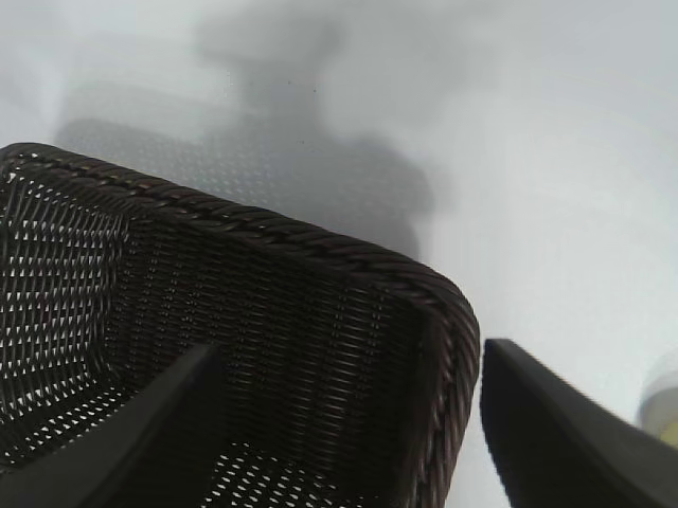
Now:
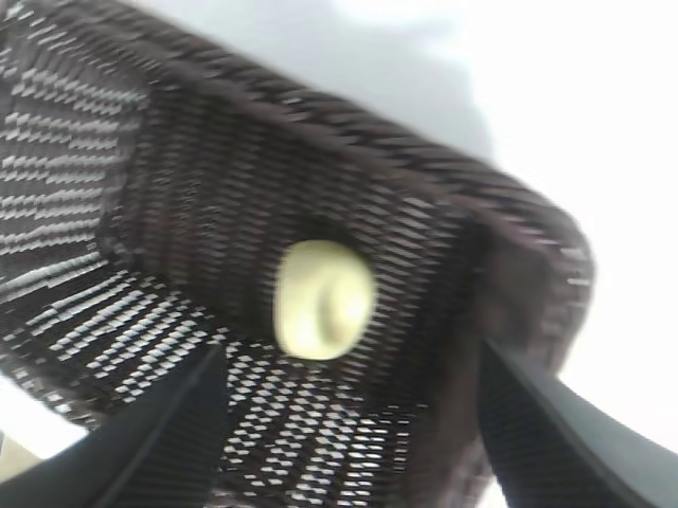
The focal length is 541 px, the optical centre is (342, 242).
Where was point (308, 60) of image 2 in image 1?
hidden
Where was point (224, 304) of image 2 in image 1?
hidden
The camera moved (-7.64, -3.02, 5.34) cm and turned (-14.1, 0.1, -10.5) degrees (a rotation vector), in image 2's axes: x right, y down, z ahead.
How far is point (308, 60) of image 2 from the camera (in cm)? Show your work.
Same point in image 1: hidden, so can't triangulate
Estimated depth ≈ 29.3 cm
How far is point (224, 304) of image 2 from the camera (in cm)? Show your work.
Same point in image 1: hidden, so can't triangulate
Estimated depth ≈ 32.7 cm
